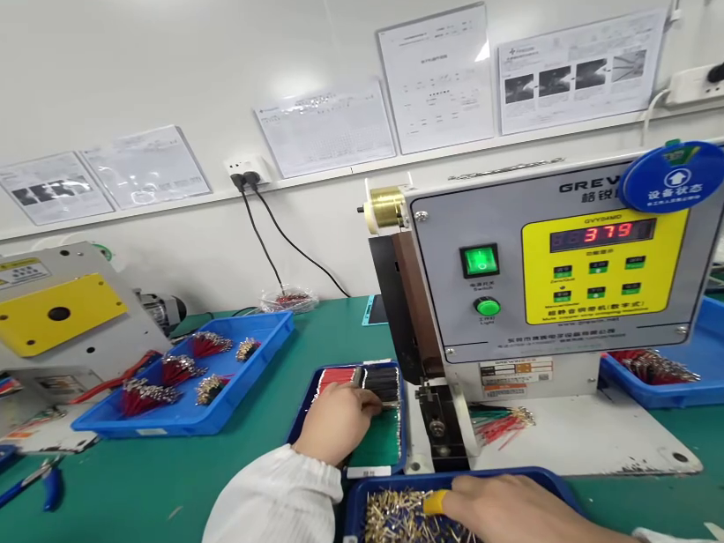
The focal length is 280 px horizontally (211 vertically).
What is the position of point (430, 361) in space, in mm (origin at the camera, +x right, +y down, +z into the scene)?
(71, 124, 288)

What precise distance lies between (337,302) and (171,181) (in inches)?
24.54

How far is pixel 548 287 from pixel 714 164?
0.399 feet

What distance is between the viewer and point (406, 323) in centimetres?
27.9

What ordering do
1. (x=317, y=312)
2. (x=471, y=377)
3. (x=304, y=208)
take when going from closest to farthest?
(x=471, y=377)
(x=304, y=208)
(x=317, y=312)

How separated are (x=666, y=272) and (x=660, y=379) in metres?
0.283

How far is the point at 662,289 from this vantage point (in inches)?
7.41

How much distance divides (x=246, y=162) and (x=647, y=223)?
2.410 ft

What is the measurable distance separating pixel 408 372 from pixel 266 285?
2.506ft

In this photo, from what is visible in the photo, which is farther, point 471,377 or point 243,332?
point 243,332

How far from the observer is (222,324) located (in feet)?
2.549

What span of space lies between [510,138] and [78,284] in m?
0.943

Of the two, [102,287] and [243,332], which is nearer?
[102,287]

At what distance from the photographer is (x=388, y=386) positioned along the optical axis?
458mm

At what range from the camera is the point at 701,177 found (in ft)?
0.472

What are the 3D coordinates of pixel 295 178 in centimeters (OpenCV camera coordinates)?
(-16.7, -31.4, 71.2)

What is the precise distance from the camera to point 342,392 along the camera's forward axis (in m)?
0.352

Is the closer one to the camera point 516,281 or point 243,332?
point 516,281

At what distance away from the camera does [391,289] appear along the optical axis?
28.0 cm

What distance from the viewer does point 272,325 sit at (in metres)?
0.741

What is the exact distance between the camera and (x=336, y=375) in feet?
1.633

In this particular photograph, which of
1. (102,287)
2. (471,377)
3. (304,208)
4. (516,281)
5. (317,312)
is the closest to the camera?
(516,281)

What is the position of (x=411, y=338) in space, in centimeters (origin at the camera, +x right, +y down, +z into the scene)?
(5.0, 8.9, 27.9)
